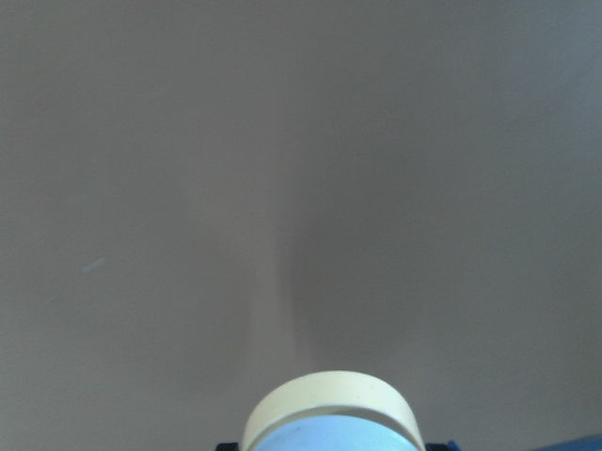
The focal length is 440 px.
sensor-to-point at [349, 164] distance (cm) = 20.9
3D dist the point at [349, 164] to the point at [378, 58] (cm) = 5.2
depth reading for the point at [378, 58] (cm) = 20.8
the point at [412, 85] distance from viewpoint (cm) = 21.3
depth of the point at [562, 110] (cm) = 23.3
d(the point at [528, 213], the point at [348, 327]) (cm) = 11.5
